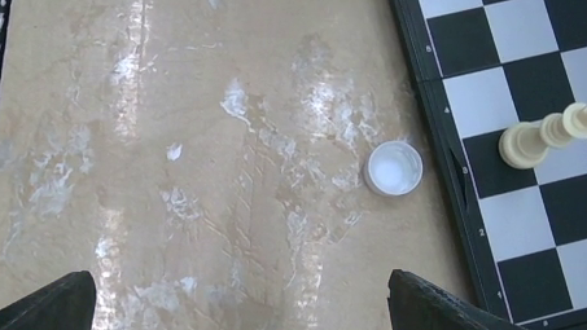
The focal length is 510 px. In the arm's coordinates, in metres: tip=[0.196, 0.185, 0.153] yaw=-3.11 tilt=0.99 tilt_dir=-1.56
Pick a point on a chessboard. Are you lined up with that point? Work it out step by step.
Chessboard: at (521, 0)
Going straight down, the gripper lands at: (232, 283)
Error right in the image: about 0.166 m
Error up in the image: about 0.163 m
Image right, in the arm's axes = (cos(yaw), sin(yaw)) = (cos(-3.11), sin(-3.11)) = (-1.000, -0.032)
Image up, in the arm's axes = (-sin(yaw), cos(yaw)) = (0.032, -1.000)
Move = error right * image right + error up * image up = 0.166 * (-1.000, -0.032) + 0.163 * (0.032, -1.000) = (-0.161, -0.168) m
Target = tip + move = (0.196, 0.185) + (-0.161, -0.168) = (0.035, 0.017) m
Length of the move = sqrt((-0.161)^2 + (-0.168)^2) = 0.233 m
Lined up (within 0.02 m)? 0.233 >= 0.02, so no
